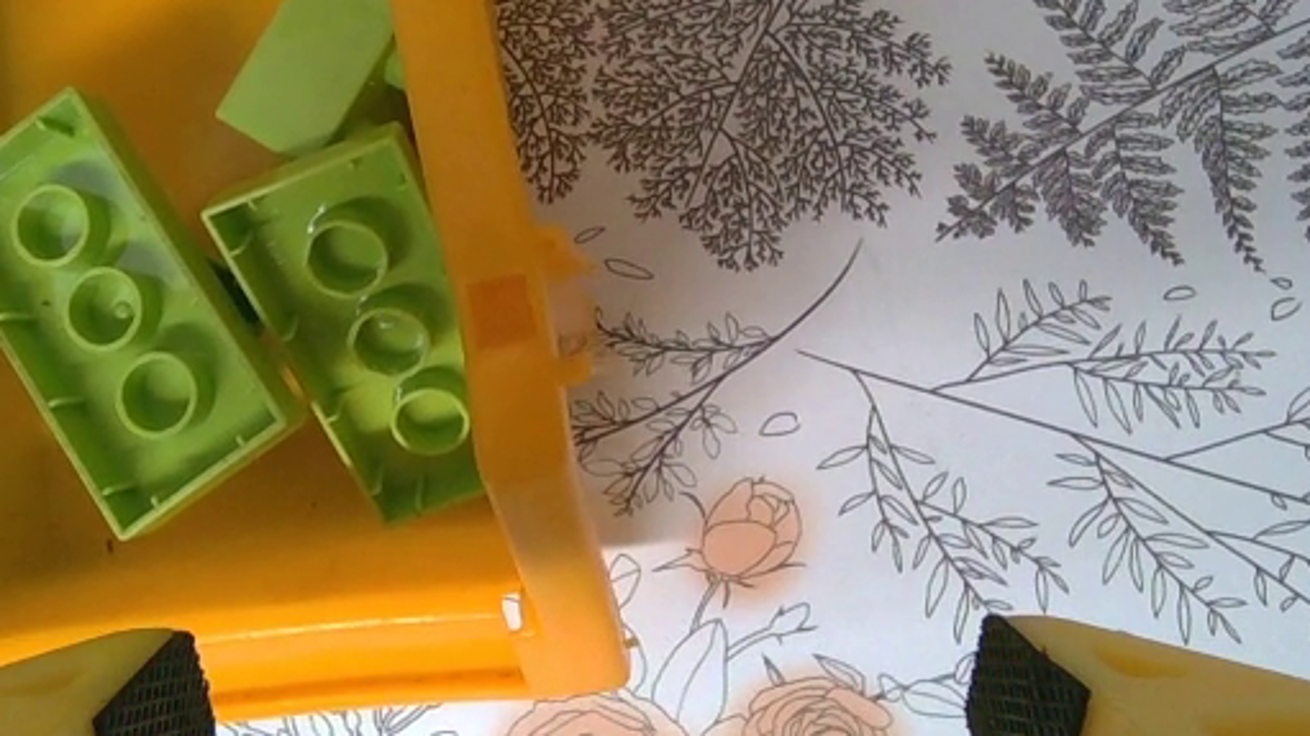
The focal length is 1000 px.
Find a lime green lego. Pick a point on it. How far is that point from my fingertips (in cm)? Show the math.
Where the fingertips would meet: pixel (589, 670), depth ≈ 9.3 cm
Lime green lego: pixel (103, 303), depth ≈ 15.6 cm
Ahead = object depth - fingertip depth = 15.6 - 9.3 = 6.3 cm
Right of the fingertips ≈ -7.5 cm
Down from the fingertips ≈ -3.3 cm
Total distance = √(ahead² + right² + down²) = √(6.3² + (-7.5)² + (-3.3)²) = 10.3 cm
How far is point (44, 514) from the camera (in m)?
0.18
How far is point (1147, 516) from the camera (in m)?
0.17
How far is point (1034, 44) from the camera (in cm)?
17.7
